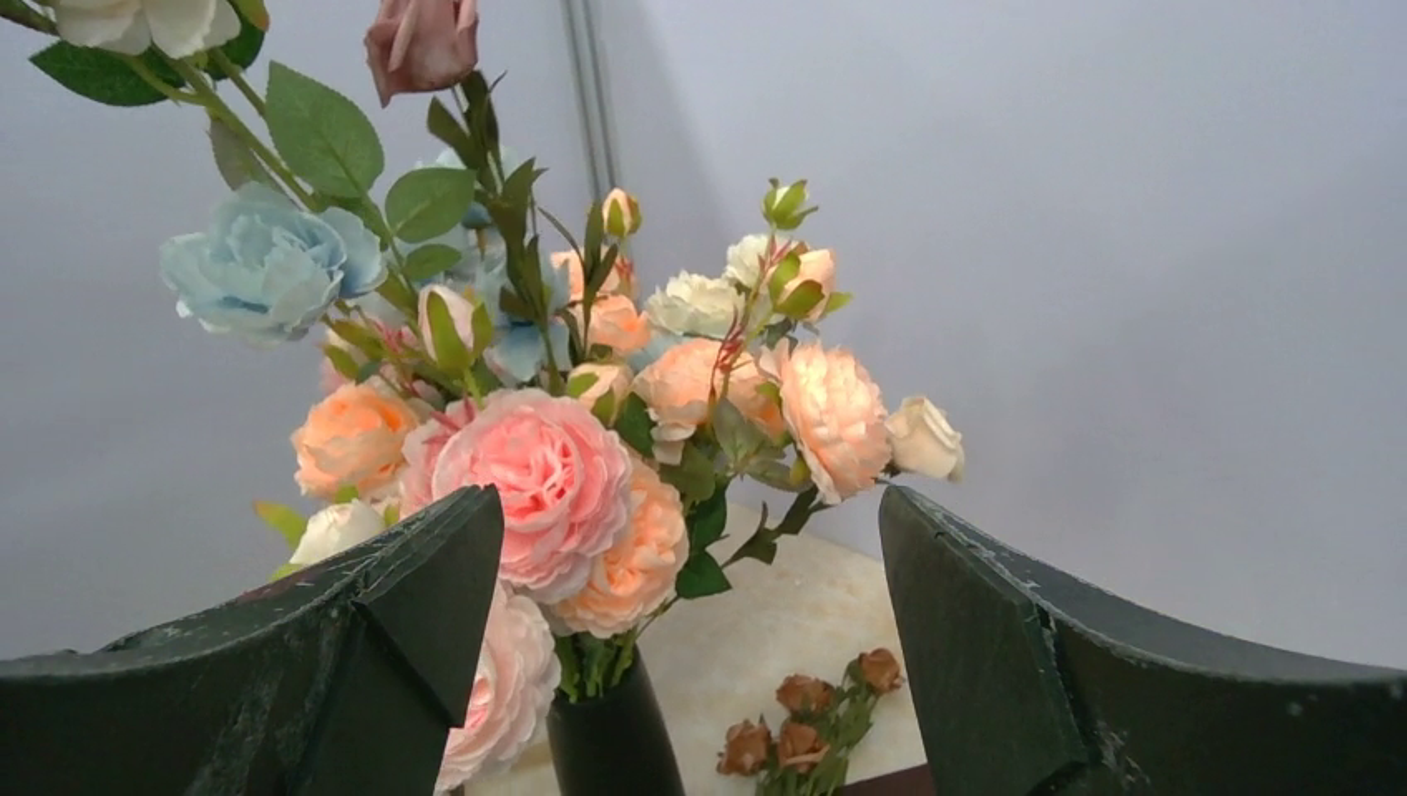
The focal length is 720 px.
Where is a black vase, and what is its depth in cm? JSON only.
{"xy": [608, 737], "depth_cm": 48.0}
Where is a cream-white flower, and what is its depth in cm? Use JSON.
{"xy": [696, 307], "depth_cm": 41.5}
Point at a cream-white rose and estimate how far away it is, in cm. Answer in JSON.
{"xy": [925, 443], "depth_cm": 34.7}
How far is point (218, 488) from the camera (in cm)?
67.6
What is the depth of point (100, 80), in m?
0.24
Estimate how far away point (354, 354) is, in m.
0.38
